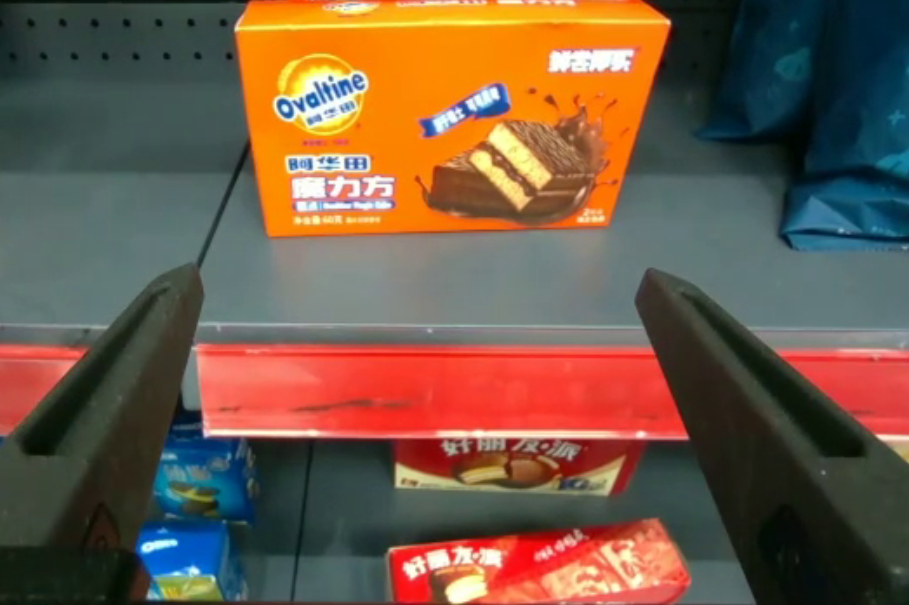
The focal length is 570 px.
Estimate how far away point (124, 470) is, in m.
0.084
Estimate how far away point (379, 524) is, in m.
0.572
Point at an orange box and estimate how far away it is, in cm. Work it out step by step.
Pixel: (445, 112)
Edge pixels: (249, 119), (641, 112)
Apparent size = √((641 - 249)² + (119 - 112)²) = 392 px
Real size ≈ 21.1 cm
Distance = focal length × real size / apparent size = 570 × 21.1 / 392 = 30.7 cm
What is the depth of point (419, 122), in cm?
30.3
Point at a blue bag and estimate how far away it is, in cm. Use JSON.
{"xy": [762, 101], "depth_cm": 38.2}
